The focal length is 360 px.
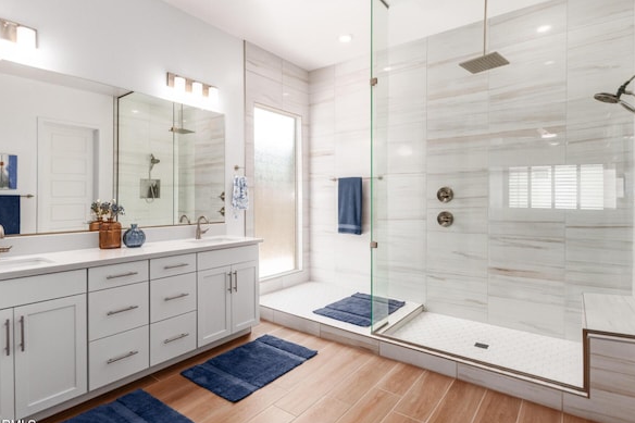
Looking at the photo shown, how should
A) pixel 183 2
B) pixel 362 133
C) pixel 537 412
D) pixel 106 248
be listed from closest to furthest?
1. pixel 537 412
2. pixel 106 248
3. pixel 183 2
4. pixel 362 133

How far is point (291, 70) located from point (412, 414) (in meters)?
3.48

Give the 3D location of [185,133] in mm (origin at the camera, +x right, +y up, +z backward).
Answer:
(-1092, 646, -2912)

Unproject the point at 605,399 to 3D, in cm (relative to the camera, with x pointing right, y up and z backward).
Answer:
(144, -94, -182)

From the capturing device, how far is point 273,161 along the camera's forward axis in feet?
12.9

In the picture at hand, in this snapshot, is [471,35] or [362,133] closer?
[471,35]

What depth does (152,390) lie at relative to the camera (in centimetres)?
204

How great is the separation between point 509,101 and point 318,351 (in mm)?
2428

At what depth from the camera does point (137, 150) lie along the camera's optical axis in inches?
102

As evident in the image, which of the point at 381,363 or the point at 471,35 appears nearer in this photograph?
the point at 381,363

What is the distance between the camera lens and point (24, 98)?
6.66 feet

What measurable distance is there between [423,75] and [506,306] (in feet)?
6.79

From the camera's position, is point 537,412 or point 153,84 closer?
point 537,412

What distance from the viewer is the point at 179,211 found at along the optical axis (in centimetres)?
287

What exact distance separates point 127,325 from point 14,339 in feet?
1.71

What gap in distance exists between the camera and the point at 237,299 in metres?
2.68

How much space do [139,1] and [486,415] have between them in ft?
11.4

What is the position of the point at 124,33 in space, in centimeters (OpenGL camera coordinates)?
(-137, 126, -249)

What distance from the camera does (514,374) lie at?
207 centimetres

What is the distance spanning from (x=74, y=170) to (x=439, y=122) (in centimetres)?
283

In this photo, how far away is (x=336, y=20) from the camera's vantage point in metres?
3.08

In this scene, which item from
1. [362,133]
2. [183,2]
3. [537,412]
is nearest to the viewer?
[537,412]

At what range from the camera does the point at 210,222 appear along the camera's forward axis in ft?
10.2
